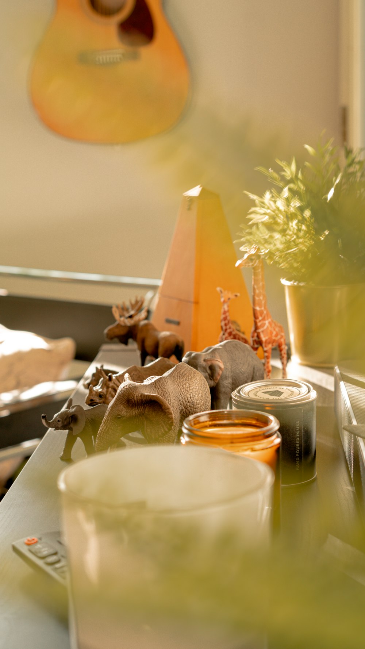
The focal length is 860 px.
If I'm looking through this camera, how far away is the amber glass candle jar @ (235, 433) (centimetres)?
60.5 centimetres or so.
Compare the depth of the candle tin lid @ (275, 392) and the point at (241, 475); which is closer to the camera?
The point at (241, 475).
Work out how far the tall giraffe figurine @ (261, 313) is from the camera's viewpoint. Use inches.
Depth: 41.4 inches.
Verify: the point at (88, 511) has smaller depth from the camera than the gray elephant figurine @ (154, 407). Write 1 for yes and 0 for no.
1
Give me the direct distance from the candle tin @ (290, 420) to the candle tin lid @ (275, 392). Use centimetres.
Close to 3.2 centimetres.
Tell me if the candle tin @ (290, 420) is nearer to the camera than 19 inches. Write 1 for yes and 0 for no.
0
